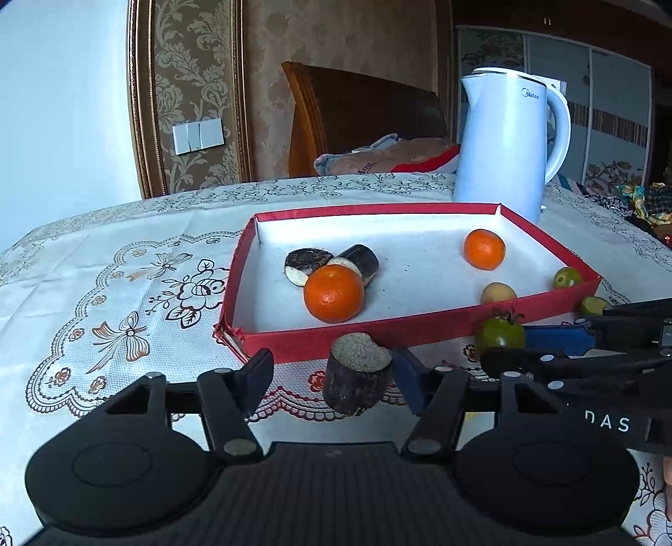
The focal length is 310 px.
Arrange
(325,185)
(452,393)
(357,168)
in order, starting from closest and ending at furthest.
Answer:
(452,393) → (325,185) → (357,168)

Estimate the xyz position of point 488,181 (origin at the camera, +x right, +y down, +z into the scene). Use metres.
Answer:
(0.224, -0.141, 0.399)

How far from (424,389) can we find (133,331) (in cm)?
22.4

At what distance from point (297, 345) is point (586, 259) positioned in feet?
1.268

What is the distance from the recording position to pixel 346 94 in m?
1.282

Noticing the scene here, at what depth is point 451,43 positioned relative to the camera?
2.379 metres

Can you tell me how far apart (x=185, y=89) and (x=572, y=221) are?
102.2 cm

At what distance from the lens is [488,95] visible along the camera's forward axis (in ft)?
1.141

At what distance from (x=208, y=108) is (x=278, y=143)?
1.247ft

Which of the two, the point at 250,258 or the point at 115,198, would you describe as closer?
the point at 250,258

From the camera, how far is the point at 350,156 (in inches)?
46.01

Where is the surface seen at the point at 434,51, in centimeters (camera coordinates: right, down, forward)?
(89.6, -201.9, 213.6)

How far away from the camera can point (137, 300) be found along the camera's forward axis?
0.252 m

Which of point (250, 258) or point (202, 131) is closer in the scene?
point (250, 258)

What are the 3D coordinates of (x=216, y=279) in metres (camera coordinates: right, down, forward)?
(-0.110, 0.000, 0.284)

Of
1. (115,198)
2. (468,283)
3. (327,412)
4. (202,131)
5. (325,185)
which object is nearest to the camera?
(327,412)

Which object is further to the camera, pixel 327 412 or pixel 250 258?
pixel 250 258

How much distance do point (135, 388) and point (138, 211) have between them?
536mm

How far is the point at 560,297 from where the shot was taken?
0.209m

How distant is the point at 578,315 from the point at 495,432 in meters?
0.246

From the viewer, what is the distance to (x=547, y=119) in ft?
1.136

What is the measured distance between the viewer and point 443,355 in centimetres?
19.8

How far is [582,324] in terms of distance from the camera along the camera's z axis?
13.9cm
